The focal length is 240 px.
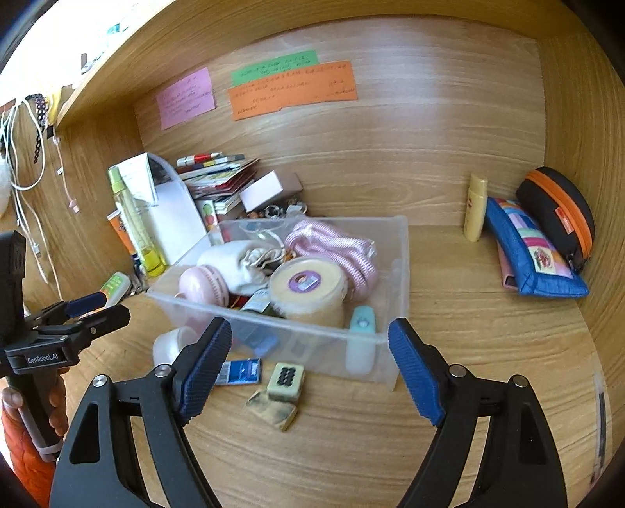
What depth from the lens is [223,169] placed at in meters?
0.34

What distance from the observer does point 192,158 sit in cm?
37.2

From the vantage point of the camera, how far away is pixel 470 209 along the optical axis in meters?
0.30

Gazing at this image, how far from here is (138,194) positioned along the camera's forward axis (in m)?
0.30

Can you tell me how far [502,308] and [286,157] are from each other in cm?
38.3

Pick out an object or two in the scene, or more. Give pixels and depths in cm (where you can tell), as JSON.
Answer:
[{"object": "clear plastic bin", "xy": [395, 250]}, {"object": "mahjong tile", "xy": [287, 381], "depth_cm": 17.9}, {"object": "yellow tub", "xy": [309, 289], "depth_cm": 20.1}, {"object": "blue packet", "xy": [238, 371], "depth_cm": 20.8}, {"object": "white cup", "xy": [172, 348], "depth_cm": 17.4}, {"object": "pink rope", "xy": [332, 246]}]

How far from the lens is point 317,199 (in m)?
0.40

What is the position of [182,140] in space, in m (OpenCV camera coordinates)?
(-0.257, -0.241, 0.399)

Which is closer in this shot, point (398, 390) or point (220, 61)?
point (398, 390)

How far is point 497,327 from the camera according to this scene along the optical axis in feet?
0.63

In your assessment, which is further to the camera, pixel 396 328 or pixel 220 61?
pixel 220 61

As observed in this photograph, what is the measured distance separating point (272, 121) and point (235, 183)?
121mm

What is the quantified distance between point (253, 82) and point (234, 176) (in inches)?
6.63

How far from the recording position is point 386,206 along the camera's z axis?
14.86 inches

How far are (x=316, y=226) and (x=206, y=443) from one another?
0.25 metres

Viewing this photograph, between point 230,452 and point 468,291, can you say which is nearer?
point 230,452

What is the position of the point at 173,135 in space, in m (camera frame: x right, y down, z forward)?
(-0.280, -0.256, 0.394)

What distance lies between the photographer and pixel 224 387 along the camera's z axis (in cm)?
20.1
